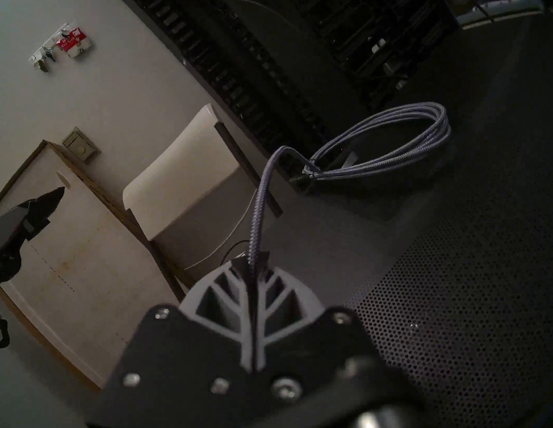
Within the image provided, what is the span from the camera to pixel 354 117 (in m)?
0.409

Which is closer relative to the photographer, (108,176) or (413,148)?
(413,148)

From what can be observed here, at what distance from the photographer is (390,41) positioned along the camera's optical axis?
14.70 inches

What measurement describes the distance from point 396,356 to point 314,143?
1015 millimetres

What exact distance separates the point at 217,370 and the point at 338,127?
478 millimetres

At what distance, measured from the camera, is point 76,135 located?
85.4 cm

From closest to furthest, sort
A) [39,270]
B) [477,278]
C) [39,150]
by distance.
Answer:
[477,278] < [39,150] < [39,270]

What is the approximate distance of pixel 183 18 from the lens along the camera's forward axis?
0.792m

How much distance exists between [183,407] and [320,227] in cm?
23.3

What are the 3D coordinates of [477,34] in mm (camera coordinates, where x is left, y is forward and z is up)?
(-315, 313, 266)

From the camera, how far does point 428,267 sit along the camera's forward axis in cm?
16.3

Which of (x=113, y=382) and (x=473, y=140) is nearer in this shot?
(x=113, y=382)

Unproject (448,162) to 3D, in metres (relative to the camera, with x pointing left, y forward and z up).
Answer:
(-0.148, 0.211, 0.043)

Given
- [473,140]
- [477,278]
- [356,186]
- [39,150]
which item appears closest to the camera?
[477,278]

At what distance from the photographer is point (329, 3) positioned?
326 mm

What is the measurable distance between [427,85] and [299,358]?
387mm

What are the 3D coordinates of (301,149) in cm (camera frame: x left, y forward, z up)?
(-11.1, 108.1, 27.7)

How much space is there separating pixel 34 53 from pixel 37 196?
0.582 meters

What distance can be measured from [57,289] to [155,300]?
0.396m

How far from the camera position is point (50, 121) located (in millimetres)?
812

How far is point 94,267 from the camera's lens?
85.6 centimetres

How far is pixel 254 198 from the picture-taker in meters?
1.222
